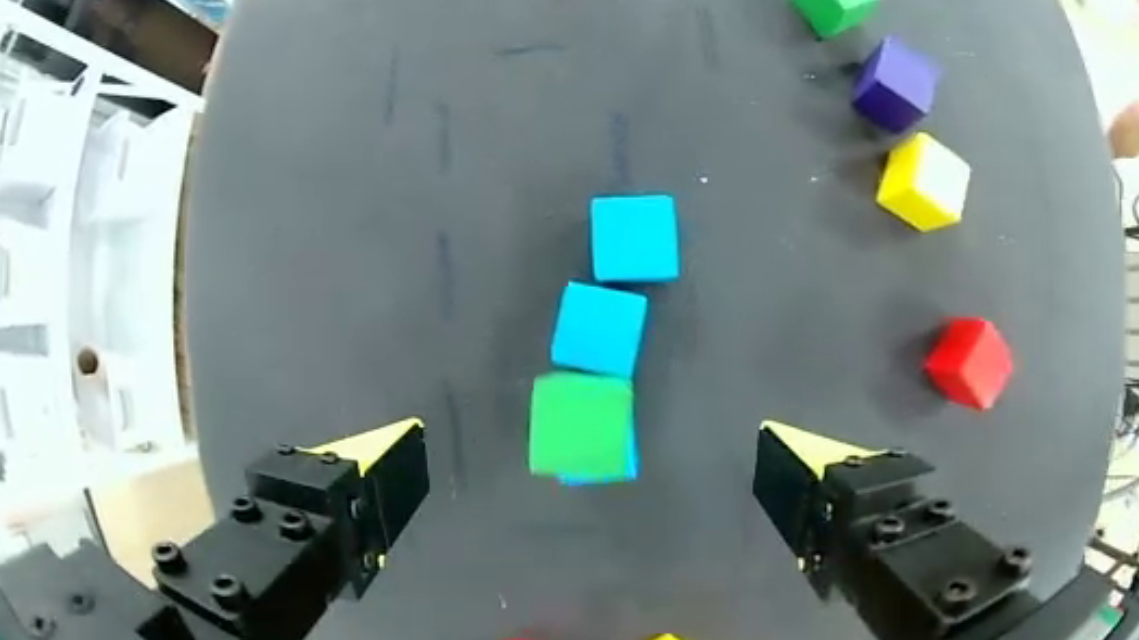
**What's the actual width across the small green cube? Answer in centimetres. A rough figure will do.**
~3 centimeters

